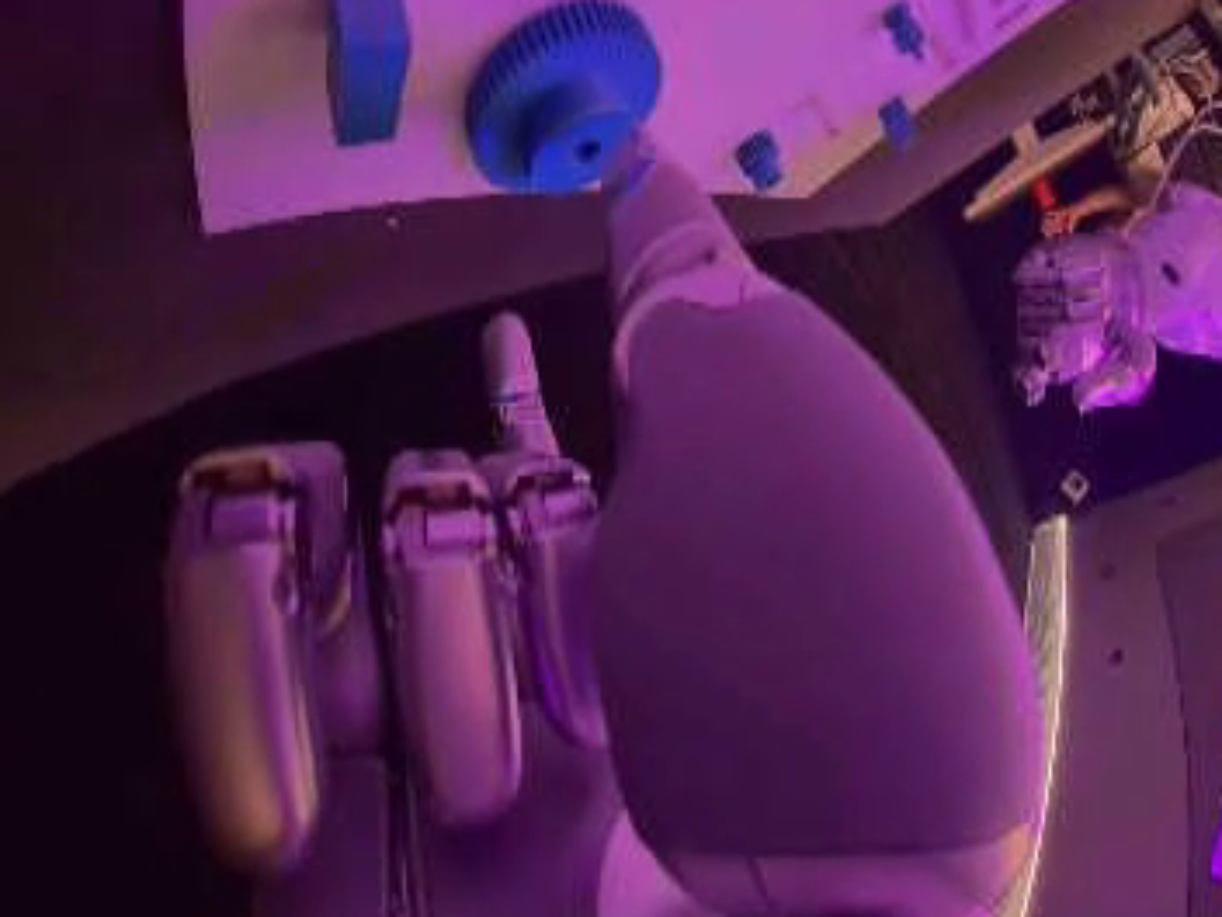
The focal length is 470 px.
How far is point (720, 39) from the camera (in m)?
0.139
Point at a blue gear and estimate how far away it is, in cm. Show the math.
Position in the image: (571, 85)
Edge pixels: (491, 178), (629, 12)
Span in the image = sqrt((629 - 491)**2 + (178 - 12)**2) = 216 px
Actual span ~ 5.4 cm
Depth = focal length * actual span / span in the image = 470 * 5.4 / 216 = 11.8 cm
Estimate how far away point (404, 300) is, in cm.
21.0
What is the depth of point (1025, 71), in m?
0.288
